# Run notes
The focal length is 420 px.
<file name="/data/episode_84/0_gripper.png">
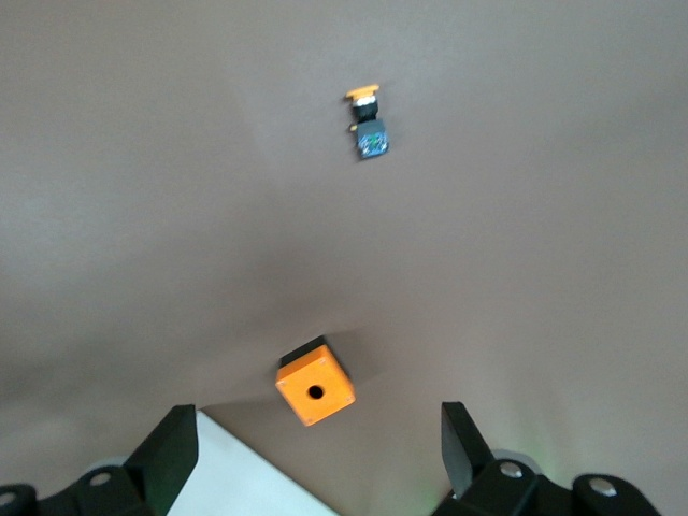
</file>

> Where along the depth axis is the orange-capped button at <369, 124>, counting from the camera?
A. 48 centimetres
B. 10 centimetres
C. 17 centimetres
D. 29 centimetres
A
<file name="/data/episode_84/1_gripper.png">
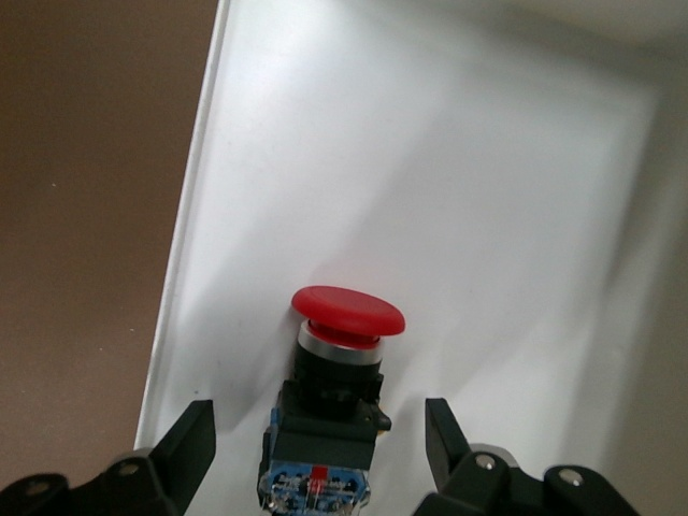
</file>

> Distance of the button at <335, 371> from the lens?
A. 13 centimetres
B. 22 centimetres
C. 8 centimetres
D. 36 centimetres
A
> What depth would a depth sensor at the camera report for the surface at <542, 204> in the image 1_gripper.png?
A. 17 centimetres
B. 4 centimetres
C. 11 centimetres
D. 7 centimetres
A
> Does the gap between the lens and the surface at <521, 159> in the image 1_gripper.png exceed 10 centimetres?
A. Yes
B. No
A
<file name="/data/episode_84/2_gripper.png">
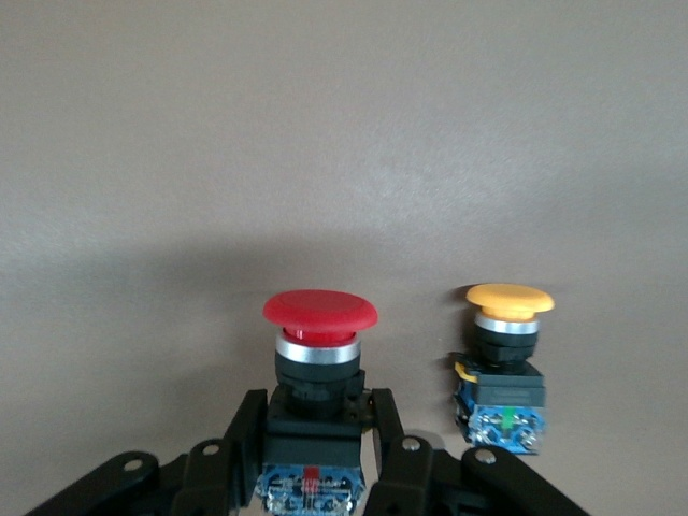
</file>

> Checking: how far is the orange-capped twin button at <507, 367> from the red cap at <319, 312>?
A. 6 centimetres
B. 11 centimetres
B
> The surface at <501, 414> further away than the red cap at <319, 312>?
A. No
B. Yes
B
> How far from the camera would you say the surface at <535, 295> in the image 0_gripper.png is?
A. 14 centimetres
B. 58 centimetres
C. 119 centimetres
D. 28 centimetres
B
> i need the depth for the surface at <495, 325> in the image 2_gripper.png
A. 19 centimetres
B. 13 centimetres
A
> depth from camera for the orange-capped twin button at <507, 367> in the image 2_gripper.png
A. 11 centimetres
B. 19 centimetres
B
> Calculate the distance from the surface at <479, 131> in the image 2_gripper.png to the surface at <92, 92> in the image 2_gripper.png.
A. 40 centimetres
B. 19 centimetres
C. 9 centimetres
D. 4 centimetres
B
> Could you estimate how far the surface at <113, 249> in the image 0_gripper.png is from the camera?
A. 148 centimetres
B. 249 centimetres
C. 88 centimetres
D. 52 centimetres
D
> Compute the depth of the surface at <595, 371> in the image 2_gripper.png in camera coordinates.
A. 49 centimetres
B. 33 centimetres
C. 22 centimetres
C
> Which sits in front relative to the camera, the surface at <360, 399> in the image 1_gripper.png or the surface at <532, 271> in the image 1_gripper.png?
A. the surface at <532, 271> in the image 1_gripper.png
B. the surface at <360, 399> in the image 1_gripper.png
B
